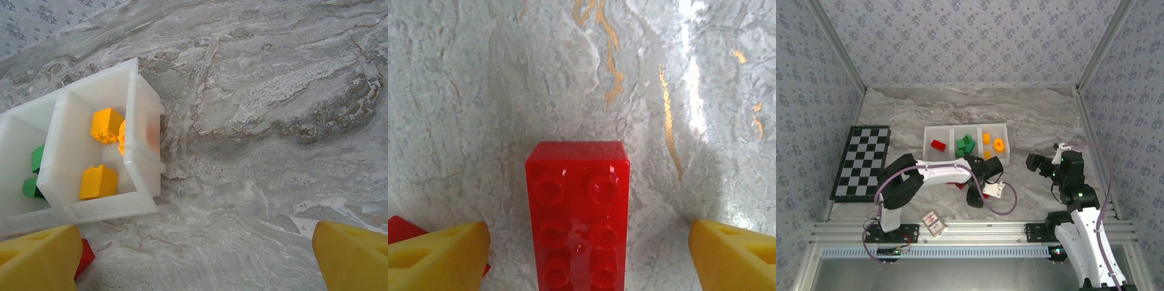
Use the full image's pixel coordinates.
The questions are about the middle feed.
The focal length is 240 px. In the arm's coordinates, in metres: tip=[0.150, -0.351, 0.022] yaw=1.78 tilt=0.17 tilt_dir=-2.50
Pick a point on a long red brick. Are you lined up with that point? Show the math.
Long red brick: pixel (577, 212)
Where the gripper would land: (588, 235)
Error right in the image ≈ -0.002 m
Error up in the image ≈ 0.020 m
Image right, in the arm's axes = (cos(yaw), sin(yaw)) = (cos(1.78), sin(1.78)) = (-0.208, 0.978)
Image up, in the arm's axes = (-sin(yaw), cos(yaw)) = (-0.978, -0.208)
Move = error right × image right + error up × image up = -0.002 × (-0.208, 0.978) + 0.020 × (-0.978, -0.208) = (-0.019, -0.006) m
New position = tip + move = (0.150, -0.351) + (-0.019, -0.006) = (0.131, -0.357) m
Distance to move = √((-0.019)² + (-0.006)²) = 0.01992 m
Lined up (within 0.02 m)? 0.01992 < 0.02, so yes
